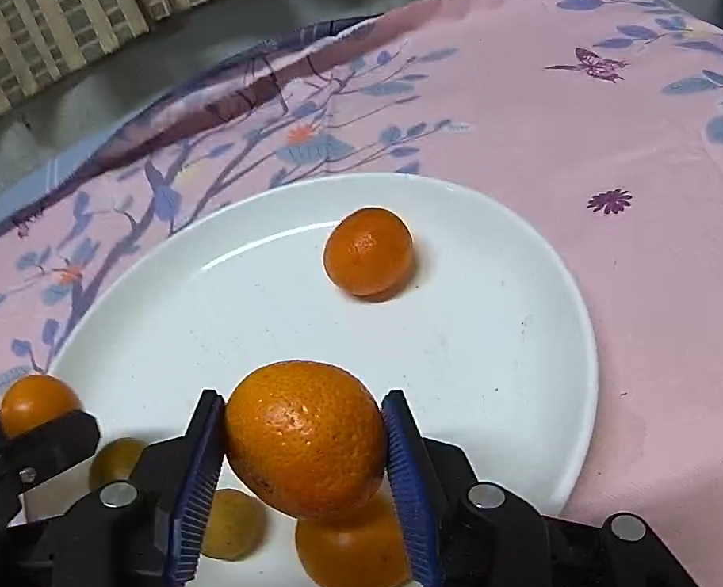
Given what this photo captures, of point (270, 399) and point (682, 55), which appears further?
point (682, 55)

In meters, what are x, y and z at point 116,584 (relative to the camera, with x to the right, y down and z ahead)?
(-0.033, 0.042, 0.054)

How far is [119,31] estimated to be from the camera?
0.741 m

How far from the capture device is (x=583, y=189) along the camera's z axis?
25.4 cm

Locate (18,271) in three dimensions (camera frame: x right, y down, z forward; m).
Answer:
(-0.341, -0.021, 0.402)

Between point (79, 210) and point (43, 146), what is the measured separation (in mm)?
922

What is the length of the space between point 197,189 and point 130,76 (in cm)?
82.3

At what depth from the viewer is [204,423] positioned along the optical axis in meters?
0.102

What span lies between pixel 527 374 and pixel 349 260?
0.095 meters

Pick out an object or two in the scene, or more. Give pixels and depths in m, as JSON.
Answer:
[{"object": "tan fruit", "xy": [231, 522], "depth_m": 0.154}, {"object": "yellow fruit", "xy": [116, 463], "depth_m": 0.162}, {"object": "plate", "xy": [500, 312], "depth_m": 0.208}]

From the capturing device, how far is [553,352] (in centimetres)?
17.3

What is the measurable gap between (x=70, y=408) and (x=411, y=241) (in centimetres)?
16.4

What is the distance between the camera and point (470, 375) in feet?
0.637

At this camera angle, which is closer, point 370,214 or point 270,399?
point 270,399

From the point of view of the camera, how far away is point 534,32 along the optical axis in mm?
427

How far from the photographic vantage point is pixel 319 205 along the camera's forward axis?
278 mm

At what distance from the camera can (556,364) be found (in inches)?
6.60
